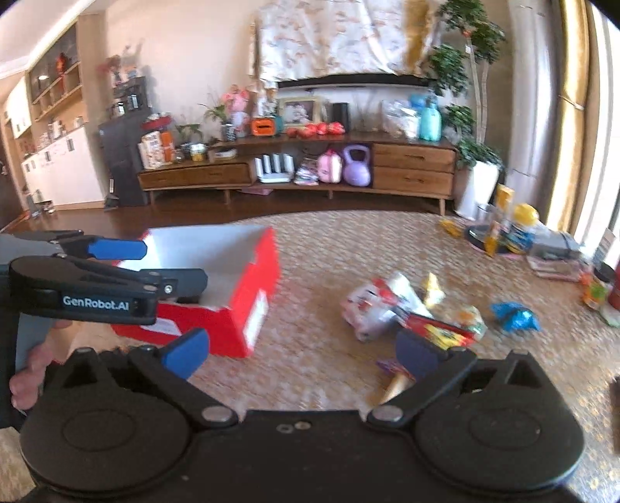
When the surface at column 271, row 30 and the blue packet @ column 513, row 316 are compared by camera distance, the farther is the surface at column 271, row 30.
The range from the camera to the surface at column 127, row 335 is 43 cm.
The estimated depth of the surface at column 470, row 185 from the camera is 152 cm.
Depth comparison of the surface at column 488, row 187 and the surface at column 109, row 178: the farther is the surface at column 109, row 178.
